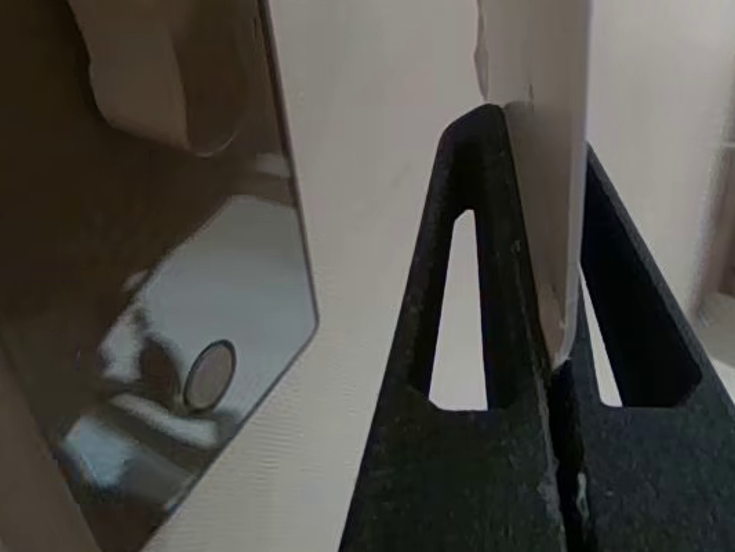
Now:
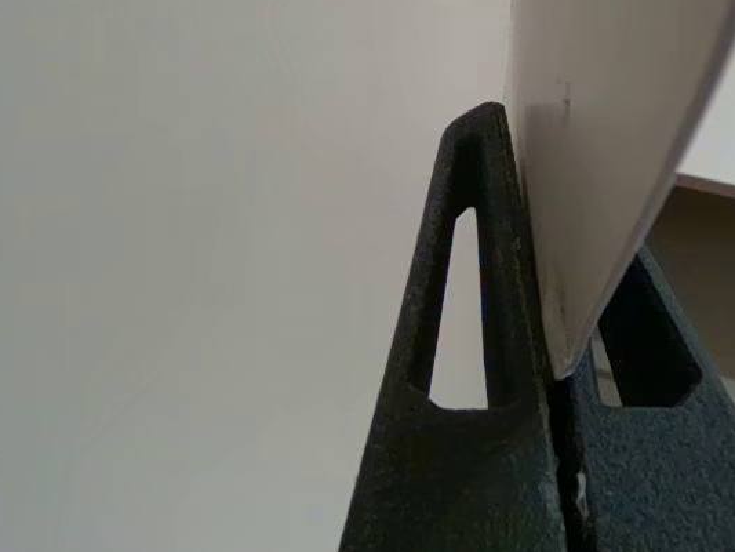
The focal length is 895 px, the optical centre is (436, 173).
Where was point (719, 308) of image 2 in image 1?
out of view
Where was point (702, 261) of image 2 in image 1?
out of view
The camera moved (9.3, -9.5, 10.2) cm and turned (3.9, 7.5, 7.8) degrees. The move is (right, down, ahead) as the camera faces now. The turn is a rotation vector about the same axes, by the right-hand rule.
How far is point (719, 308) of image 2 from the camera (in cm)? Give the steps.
Same point in image 1: out of view, so can't triangulate
Estimated depth ≈ 129.0 cm
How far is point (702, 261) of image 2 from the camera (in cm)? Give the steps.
Same point in image 1: out of view, so can't triangulate
Estimated depth ≈ 136.2 cm
